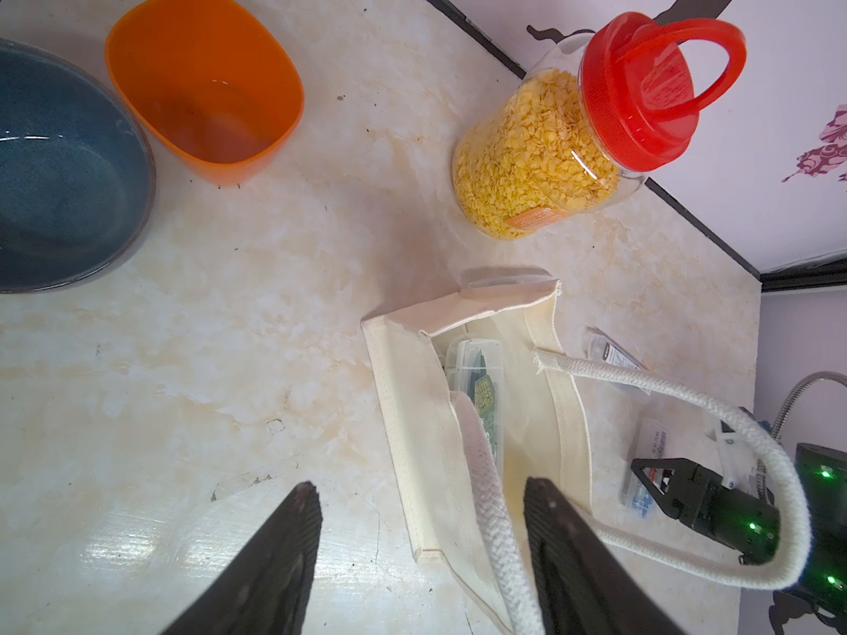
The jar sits 11 inches from the gripper's fingertips.
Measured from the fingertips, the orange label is 13 inches away.
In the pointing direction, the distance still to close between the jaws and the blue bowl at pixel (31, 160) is 8 inches.
